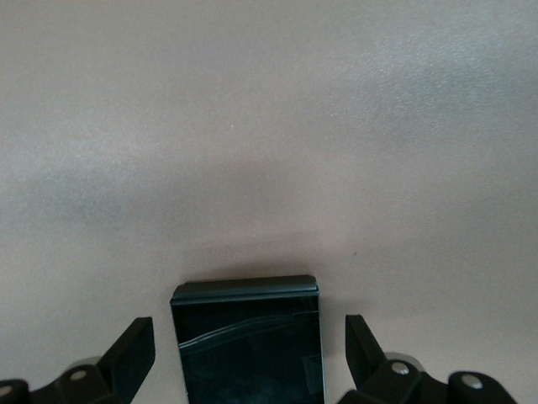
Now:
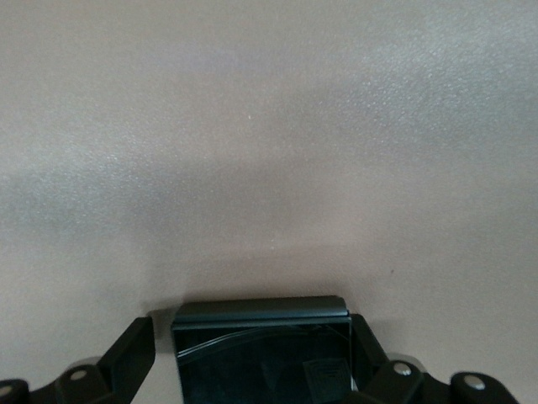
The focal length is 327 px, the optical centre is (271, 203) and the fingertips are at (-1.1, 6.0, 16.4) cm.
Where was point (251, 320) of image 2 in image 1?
[237, 296]
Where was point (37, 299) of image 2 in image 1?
[53, 283]
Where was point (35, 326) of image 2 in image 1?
[52, 307]
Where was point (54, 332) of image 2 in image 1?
[68, 312]
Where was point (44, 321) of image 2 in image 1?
[60, 302]
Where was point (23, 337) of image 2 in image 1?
[42, 317]
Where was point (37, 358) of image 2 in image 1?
[54, 335]
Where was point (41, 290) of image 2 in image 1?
[57, 276]
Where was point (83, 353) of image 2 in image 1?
[94, 331]
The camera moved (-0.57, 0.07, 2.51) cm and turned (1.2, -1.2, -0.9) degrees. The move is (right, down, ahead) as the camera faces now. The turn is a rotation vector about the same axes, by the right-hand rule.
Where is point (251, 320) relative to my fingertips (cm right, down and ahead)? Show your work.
In image 1: (237, 296)
Lens distortion: small
Corrected for the turn = (237, 296) rotated by (-1.2, 1.2, 0.9) degrees = (242, 303)
Shift in y = 303 - 320 = -17 px
Pixels from centre = 303 - 203 = 100 px
Depth = (focal length * move down - pixels from centre * move ahead) / shift = (327 * 0.07 - 100 * 2.51) / (-17) = (22.89 - 251) / (-17) = -228.11 / (-17) = 13.4 cm
Right of the camera = (x - centre x) * depth / focal length = (251 - 271) * 13.4 / 327 = -0.8 cm
Down from the camera = (y - centre y) * depth / focal length = (320 - 203) * 13.4 / 327 = 4.8 cm
From the fingertips = (right, down, depth) - fingertips = (-0.8, 4.8, 13.4) - (-1.1, 6.0, 16.4) = (0.3, -1.2, -3.0) cm
Between the fingers? maybe
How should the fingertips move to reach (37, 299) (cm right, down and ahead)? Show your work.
In image 1: (53, 283)
Lens distortion: small
Corrected for the turn = (53, 283) rotated by (-1.2, 1.2, 0.9) degrees = (60, 286)
Shift in x = 60 - 37 = 23 px
Pixels from centre = 60 - 271 = -211 px
Depth = (focal length * move right - pixels from centre * move ahead) / shift = (327 * (-0.57) - (-211) * 2.51) / 23 = (-186.39 - (-529.61)) / 23 = 343.22 / 23 = 14.9 cm
Right of the camera ≈ -10.8 cm
Down from the camera ≈ 4.5 cm
From the fingertips = (right, down, depth) - fingertips = (-10.8, 4.5, 14.9) - (-1.1, 6.0, 16.4) = (-9.7, -1.5, -1.5) cm
Between the fingers? no
